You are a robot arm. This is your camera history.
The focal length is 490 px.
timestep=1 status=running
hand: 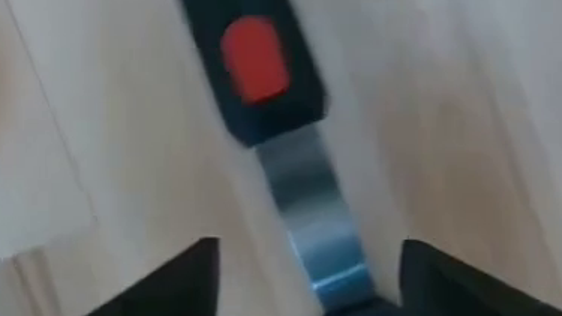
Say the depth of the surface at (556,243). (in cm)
14.5 centimeters.
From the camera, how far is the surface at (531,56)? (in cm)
14.2 centimeters.
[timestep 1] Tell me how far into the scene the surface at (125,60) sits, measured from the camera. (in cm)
14.7 centimeters.
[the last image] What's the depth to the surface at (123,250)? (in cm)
15.0 centimeters.
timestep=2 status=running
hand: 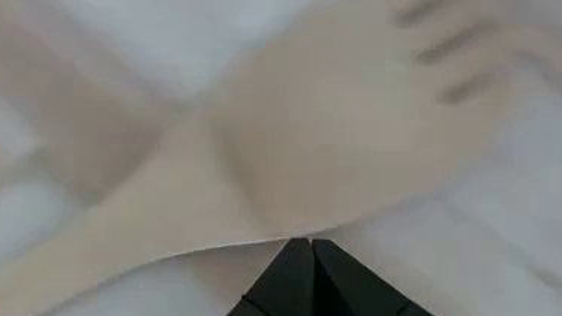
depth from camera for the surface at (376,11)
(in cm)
14.8 centimeters.
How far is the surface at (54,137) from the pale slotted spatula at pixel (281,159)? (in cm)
7.0 centimeters.
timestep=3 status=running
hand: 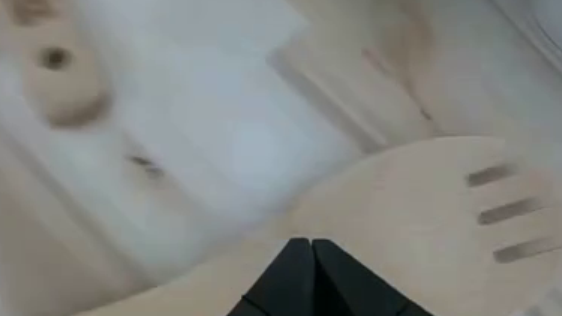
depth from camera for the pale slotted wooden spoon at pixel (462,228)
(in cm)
15.5 centimeters.
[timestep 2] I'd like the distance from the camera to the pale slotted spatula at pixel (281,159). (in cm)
14.5 centimeters.
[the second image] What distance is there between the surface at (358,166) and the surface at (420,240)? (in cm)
2.9 centimeters.
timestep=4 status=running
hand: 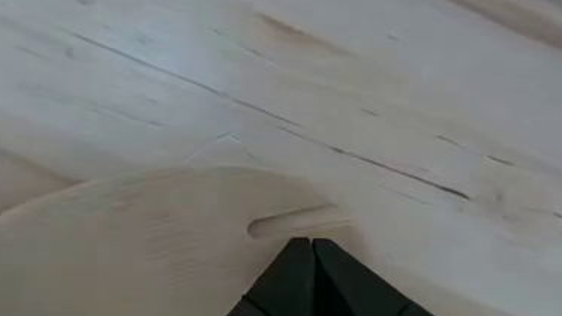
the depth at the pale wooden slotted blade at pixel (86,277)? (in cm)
10.4 centimeters.
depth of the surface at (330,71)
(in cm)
11.9 centimeters.
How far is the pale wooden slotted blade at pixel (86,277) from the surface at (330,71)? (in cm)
7.4 centimeters.
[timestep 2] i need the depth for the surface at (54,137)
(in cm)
14.6 centimeters.
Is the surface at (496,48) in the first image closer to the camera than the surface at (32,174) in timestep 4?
No.
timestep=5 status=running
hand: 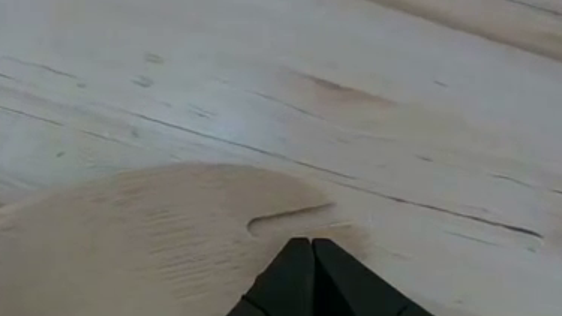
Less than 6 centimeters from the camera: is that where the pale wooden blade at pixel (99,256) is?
No.
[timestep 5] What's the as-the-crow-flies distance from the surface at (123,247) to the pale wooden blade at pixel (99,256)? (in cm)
0.6 centimeters.
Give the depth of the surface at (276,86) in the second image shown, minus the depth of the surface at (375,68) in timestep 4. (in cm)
2.5 centimeters.
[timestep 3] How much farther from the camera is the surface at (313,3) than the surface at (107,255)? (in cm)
2.8 centimeters.
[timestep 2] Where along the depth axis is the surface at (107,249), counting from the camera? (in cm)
14.2 centimeters.
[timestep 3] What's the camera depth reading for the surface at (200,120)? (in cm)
15.9 centimeters.
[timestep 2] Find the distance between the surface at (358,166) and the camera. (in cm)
14.5 centimeters.
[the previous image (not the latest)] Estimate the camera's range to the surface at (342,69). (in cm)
11.9 centimeters.
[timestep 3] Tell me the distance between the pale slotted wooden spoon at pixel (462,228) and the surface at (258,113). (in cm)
7.5 centimeters.
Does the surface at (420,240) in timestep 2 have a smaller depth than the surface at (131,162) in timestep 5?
No.
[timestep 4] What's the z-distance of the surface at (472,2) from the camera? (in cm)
12.7 centimeters.
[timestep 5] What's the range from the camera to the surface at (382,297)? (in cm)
7.3 centimeters.
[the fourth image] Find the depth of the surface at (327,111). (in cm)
11.8 centimeters.
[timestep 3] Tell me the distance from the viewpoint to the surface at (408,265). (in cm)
15.1 centimeters.
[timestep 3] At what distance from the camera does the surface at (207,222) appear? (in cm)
15.1 centimeters.
